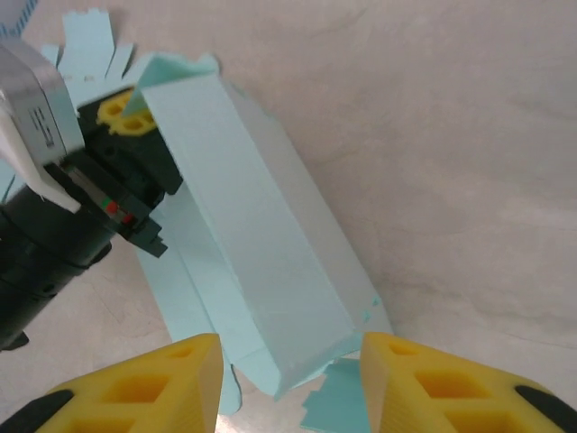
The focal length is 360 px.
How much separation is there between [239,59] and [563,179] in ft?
1.005

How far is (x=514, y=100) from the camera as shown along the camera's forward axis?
263mm

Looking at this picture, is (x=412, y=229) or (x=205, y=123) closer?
(x=205, y=123)

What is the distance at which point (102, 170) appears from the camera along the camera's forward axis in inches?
7.54

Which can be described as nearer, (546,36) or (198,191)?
(198,191)

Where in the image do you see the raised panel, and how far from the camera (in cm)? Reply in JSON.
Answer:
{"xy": [252, 244], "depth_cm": 15.3}

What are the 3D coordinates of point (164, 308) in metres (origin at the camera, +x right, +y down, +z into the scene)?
(-0.113, 0.086, 0.332)

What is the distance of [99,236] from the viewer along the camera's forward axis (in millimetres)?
209

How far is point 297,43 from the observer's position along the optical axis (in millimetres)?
348

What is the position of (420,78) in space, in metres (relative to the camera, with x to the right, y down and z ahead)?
(0.114, -0.116, 0.293)

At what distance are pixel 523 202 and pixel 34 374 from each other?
483 millimetres

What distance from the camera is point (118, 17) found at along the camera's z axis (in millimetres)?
466

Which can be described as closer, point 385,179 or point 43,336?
point 385,179

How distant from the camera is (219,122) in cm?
17.3

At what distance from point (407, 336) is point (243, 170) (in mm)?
174

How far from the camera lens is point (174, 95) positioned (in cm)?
17.2

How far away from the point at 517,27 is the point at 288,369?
1.007ft

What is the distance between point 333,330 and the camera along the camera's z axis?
150mm
